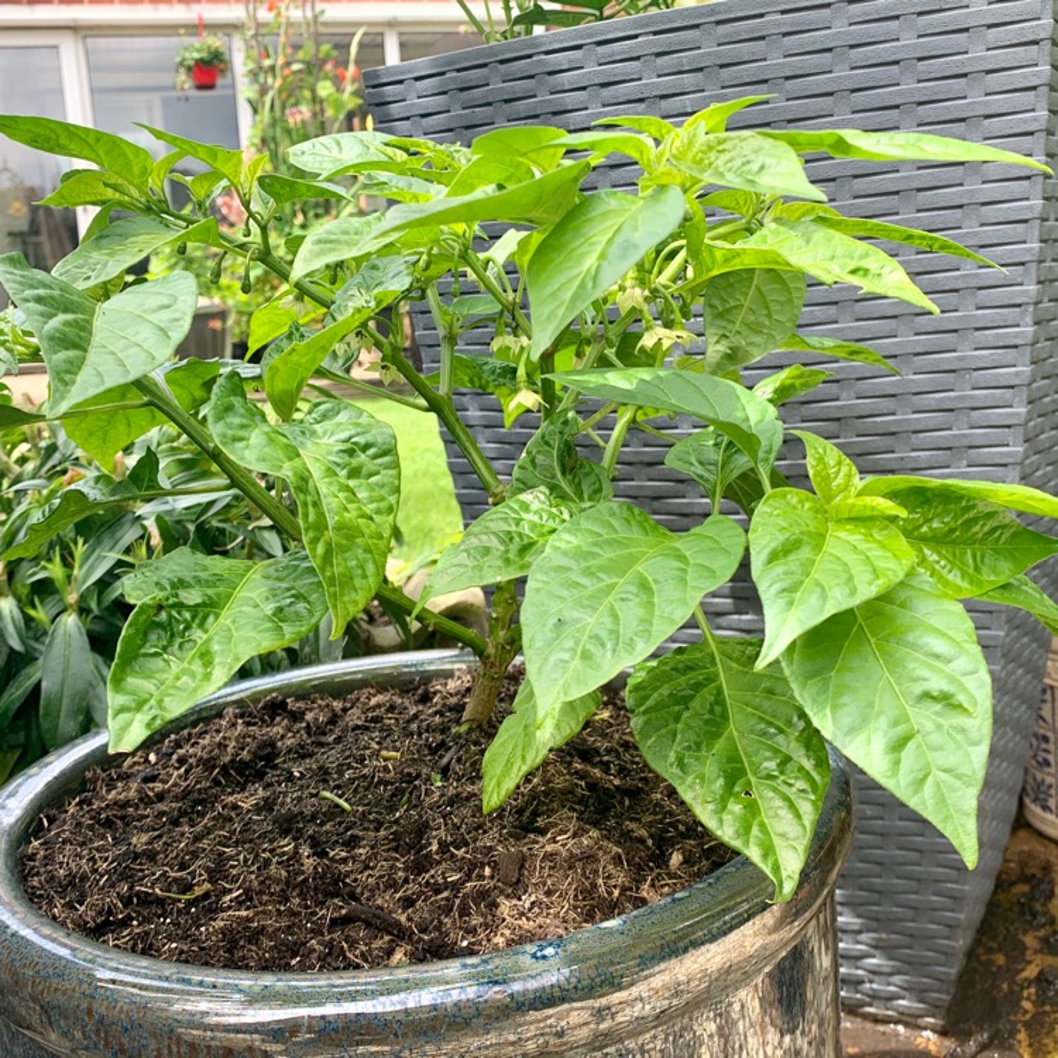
Could you tell me how long the green leaf at column 440, row 210 is in the real world? (in meters) roughly 0.109 metres
Would the narrow green leaf at column 904, row 701 go between two walls 0.04 metres apart? no
How wide is the plant stem at column 282, row 512 from the gripper's point of view? (in meters) roughly 0.009 metres
